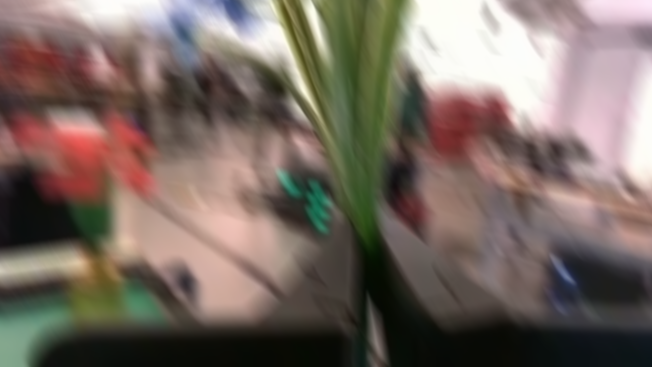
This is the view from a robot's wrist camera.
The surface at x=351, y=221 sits 0.1 meters from the camera.
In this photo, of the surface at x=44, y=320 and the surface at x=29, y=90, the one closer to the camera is the surface at x=44, y=320.
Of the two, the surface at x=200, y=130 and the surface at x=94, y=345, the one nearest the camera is the surface at x=94, y=345.
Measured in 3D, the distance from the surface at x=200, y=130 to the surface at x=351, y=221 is 5.8 meters.
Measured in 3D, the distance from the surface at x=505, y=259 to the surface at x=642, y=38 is 1.9 meters.
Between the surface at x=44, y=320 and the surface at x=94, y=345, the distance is 0.7 meters.
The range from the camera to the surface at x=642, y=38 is 2.9 meters.
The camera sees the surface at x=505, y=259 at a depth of 3.3 meters.
